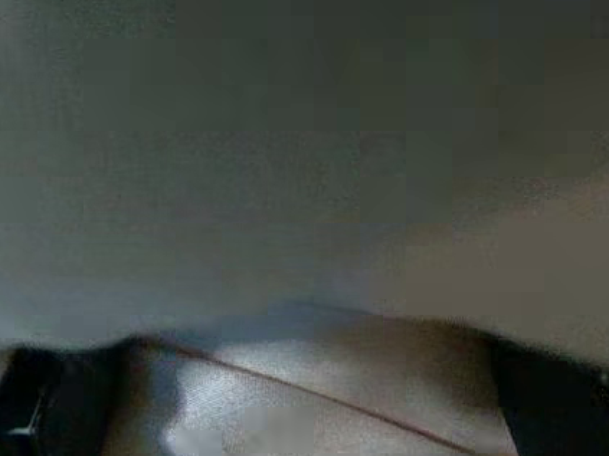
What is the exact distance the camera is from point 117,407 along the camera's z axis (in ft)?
0.301

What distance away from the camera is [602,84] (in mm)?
83

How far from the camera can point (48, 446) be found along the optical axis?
7.0 cm

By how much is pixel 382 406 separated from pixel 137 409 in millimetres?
39

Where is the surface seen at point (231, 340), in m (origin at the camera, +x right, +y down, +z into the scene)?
(-0.012, 0.018, 0.093)

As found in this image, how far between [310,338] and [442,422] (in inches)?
0.99

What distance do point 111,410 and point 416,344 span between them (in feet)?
0.162

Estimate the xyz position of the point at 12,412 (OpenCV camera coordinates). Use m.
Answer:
(-0.035, 0.022, 0.069)

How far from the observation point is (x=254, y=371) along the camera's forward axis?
9.4 cm

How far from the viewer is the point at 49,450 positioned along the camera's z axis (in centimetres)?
7.0

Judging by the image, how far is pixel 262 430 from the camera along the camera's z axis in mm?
93

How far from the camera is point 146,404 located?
0.092 m

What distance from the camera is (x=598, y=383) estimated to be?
0.247 ft

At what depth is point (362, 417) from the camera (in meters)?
0.095

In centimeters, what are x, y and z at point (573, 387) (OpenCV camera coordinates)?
(3.5, 2.1, 7.9)

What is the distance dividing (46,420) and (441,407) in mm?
59
